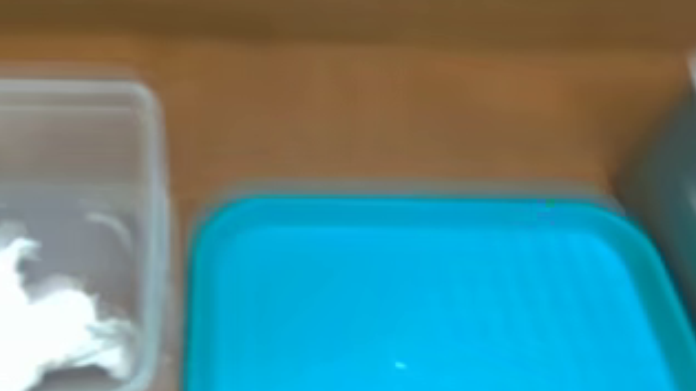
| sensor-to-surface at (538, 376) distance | 44 cm |
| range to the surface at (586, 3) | 61 cm |
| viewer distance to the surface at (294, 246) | 46 cm |
